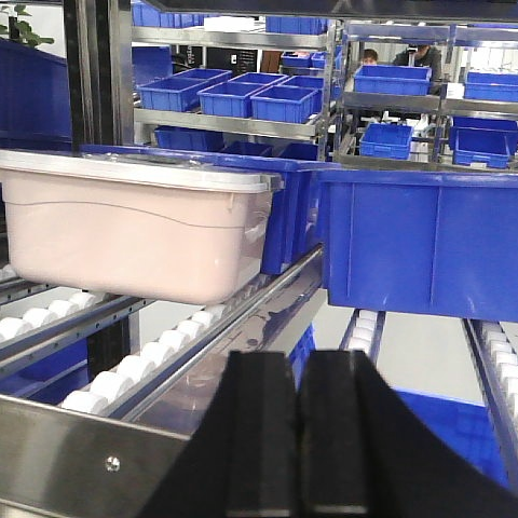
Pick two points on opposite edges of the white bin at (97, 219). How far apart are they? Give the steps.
Physical size ≈ 29.0 cm
Edge pixels: (5, 207), (262, 242)
Size in pixels = √((262 − 5)² + (242 − 207)²) = 259 px
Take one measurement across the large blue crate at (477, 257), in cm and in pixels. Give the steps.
Physical size ≈ 16.8 cm
Edge pixels: (476, 317), (480, 174)
Size in pixels = √((480 − 476)² + (317 − 174)²) = 143 px
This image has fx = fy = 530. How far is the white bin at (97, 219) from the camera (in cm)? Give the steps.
Distance from the camera = focal length × physical size ÷ size in pixels = 530 × 29.0 ÷ 259 = 59.3 cm
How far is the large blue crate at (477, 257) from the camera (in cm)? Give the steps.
Distance from the camera = focal length × physical size ÷ size in pixels = 530 × 16.8 ÷ 143 = 62.3 cm
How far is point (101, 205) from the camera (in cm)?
57.3
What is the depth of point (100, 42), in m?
0.921
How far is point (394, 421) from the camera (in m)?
0.090
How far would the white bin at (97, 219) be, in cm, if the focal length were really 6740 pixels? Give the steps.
Distance from the camera = focal length × physical size ÷ size in pixels = 6740 × 29.0 ÷ 259 = 754.7 cm
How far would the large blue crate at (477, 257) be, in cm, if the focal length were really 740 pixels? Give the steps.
Distance from the camera = focal length × physical size ÷ size in pixels = 740 × 16.8 ÷ 143 = 86.9 cm
